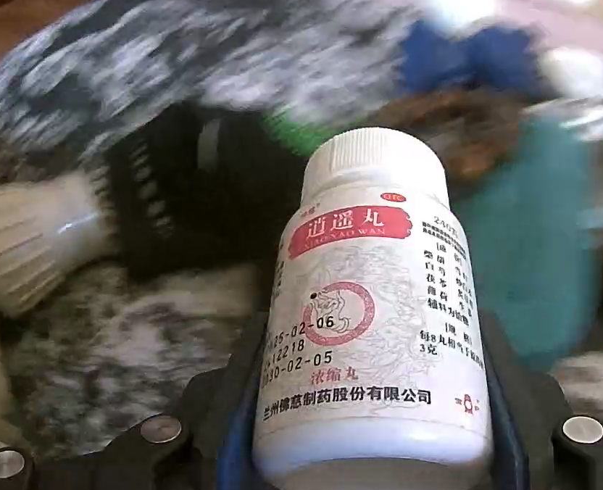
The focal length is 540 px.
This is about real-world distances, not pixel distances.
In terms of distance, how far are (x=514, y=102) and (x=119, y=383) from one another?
236 millimetres

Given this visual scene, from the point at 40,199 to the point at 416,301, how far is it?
19.1 cm

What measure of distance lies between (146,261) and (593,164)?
0.250 meters

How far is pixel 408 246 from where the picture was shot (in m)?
0.093

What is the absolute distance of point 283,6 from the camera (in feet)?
1.367

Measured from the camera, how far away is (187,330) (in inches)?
9.03

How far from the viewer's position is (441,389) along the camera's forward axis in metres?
0.075

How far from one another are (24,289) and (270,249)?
11.1cm

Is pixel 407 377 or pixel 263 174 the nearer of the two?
pixel 407 377

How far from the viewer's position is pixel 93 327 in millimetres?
229

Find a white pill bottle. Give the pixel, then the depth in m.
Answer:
(372, 324), 0.083 m

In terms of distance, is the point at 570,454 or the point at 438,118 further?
the point at 438,118

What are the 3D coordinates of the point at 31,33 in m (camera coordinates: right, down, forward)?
(-0.736, -0.527, 1.237)

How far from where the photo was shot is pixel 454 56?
0.324m

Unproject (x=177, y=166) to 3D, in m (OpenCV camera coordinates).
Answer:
(-0.059, -0.036, 0.249)

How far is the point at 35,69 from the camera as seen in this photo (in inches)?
14.08

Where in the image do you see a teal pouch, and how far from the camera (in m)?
[532,244], 0.216 m

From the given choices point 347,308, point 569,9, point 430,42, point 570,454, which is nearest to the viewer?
point 570,454

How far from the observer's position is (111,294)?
0.786ft
